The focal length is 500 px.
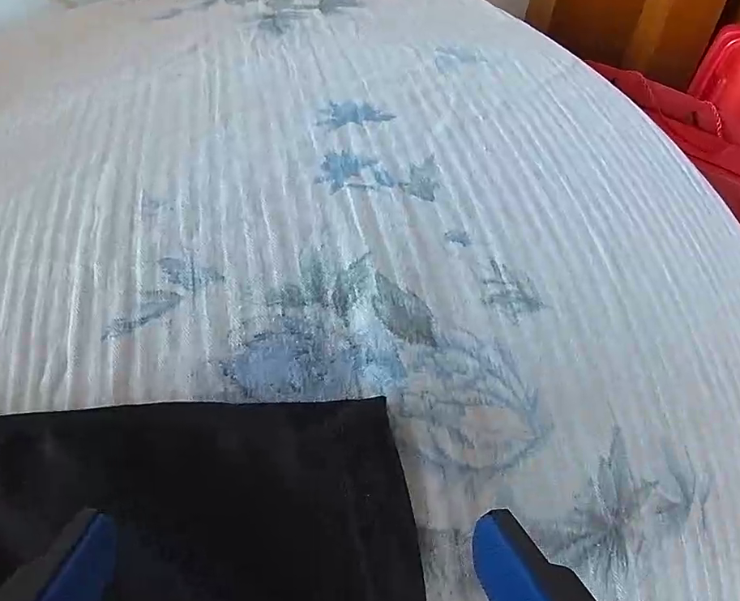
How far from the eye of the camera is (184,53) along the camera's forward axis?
25.4 centimetres

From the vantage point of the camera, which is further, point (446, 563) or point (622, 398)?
point (622, 398)

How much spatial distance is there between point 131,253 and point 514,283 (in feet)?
0.47

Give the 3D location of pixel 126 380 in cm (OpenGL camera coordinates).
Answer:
(-7.8, -2.4, -14.5)

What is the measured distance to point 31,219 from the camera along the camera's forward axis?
0.18 meters

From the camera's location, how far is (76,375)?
14.4 centimetres

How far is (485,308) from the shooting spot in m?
0.17

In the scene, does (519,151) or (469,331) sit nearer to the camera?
(469,331)

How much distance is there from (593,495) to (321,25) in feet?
0.94

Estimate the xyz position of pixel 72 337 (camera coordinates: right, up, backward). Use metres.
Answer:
(-0.103, -0.010, -0.151)

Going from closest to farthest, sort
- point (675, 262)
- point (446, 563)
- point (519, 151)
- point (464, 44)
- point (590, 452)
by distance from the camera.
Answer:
point (446, 563) < point (590, 452) < point (675, 262) < point (519, 151) < point (464, 44)

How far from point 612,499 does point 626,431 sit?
2.5 cm

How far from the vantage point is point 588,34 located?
0.47 meters

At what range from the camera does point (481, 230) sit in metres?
0.19

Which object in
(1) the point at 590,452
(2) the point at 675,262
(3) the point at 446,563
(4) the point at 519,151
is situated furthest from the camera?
(4) the point at 519,151

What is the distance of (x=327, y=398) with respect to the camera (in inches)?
5.88

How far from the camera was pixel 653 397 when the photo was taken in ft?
0.53

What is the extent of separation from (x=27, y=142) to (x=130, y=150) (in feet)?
0.23

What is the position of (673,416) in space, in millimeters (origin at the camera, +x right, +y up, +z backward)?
(115, -37, -158)

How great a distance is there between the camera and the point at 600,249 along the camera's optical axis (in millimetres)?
196

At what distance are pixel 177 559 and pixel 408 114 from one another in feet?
0.69

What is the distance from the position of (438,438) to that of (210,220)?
0.378 feet
